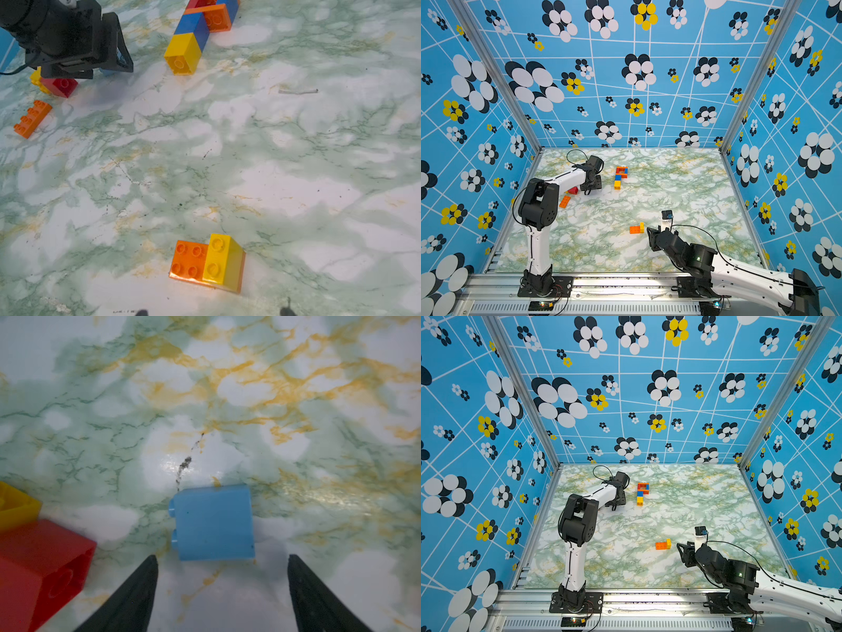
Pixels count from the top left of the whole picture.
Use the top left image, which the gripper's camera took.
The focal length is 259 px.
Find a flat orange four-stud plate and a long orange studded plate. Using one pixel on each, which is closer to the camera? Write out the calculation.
Flat orange four-stud plate: at (188, 261), depth ≈ 21.3 cm
Long orange studded plate: at (32, 117), depth ≈ 42.5 cm
Compare the depths: 21.3 < 42.5
Closer to the camera: flat orange four-stud plate
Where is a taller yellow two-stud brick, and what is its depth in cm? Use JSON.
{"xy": [222, 261], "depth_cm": 18.0}
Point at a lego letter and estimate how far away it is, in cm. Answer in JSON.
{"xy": [203, 21], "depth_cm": 36.4}
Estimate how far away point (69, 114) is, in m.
0.412
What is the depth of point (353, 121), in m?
0.248
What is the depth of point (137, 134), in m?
0.338
